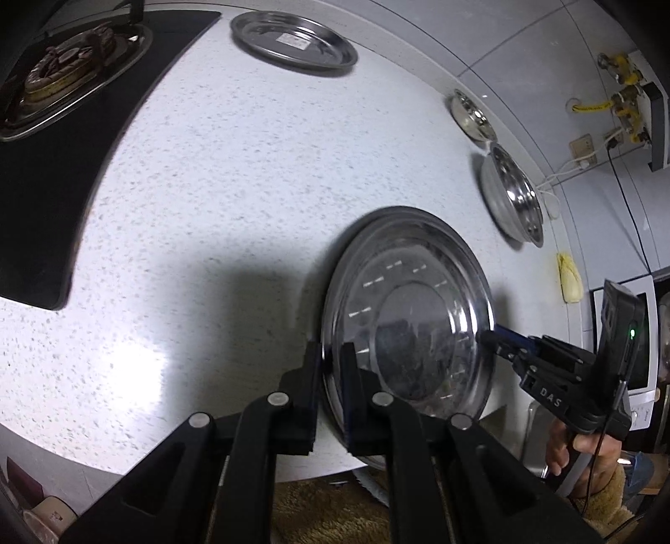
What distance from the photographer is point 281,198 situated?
164 mm

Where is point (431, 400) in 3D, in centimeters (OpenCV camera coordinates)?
(7.4, 9.3, 16.9)

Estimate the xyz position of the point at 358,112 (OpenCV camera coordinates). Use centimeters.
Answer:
(2.6, -17.8, 22.9)

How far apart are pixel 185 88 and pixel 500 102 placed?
57.4cm

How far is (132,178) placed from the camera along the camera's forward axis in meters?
0.116

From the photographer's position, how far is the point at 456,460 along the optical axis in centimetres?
5.0

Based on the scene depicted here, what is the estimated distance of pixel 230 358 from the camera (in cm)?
12.7

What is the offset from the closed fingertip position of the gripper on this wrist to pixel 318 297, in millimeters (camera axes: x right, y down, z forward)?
(-10, -23, 30)

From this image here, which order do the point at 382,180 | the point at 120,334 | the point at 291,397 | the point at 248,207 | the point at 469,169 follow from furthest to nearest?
the point at 469,169, the point at 382,180, the point at 248,207, the point at 120,334, the point at 291,397

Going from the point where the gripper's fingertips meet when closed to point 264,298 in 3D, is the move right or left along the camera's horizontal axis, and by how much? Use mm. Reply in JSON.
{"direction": "left", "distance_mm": 41}

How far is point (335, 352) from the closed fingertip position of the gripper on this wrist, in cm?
0.4

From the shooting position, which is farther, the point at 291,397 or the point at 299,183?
the point at 299,183

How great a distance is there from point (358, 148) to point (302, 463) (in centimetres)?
25.5

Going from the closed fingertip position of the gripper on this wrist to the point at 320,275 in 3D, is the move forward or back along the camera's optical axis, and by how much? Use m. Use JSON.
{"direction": "forward", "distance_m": 0.034}

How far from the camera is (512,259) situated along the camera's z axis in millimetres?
333

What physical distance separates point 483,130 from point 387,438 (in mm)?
515

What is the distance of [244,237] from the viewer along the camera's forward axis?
147 mm

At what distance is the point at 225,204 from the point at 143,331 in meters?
0.092

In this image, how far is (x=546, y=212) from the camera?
580mm

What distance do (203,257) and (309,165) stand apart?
0.107 m

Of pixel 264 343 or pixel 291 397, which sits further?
pixel 264 343

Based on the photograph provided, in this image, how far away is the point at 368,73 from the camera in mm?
267

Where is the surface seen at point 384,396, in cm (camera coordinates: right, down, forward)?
(1.7, 4.0, 7.8)

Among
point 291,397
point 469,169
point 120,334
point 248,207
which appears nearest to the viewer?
point 291,397

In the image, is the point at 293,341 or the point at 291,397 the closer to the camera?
the point at 291,397

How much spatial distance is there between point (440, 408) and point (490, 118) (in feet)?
1.890

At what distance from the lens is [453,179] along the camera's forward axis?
0.287 metres
